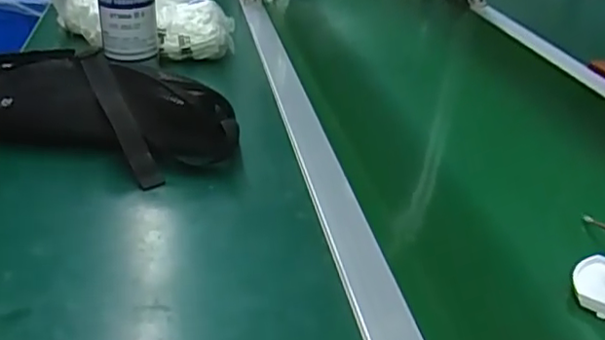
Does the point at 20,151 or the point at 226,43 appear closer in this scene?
the point at 20,151

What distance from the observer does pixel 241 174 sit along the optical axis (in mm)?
598

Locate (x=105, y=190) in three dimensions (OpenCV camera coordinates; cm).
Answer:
(-18.7, 1.9, 56.6)

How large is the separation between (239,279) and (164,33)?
474mm

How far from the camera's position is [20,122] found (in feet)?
2.087

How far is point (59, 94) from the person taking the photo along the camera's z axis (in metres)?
0.624

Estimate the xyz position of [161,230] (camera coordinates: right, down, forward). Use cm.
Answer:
(-12.0, 5.1, 50.8)

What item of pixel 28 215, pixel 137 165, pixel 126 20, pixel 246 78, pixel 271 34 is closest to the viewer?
pixel 28 215

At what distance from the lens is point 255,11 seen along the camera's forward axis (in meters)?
1.134

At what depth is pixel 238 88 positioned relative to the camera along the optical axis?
2.637ft

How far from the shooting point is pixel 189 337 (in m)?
0.408

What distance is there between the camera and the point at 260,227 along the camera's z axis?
20.59 inches

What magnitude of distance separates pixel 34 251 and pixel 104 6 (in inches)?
14.83

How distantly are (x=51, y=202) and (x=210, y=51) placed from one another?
0.378 metres

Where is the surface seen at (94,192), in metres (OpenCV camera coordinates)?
(-0.196, 0.021, 0.558)

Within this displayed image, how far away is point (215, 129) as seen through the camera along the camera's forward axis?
1.988ft

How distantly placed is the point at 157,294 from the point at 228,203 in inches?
5.56

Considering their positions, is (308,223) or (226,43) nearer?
(308,223)

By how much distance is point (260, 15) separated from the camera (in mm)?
1126

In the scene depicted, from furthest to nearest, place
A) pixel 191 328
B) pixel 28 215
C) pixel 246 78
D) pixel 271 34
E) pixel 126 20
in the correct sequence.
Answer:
1. pixel 271 34
2. pixel 246 78
3. pixel 126 20
4. pixel 28 215
5. pixel 191 328

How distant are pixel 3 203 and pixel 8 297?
13.3 cm

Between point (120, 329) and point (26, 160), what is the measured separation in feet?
0.913

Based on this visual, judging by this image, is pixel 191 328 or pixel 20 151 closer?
pixel 191 328
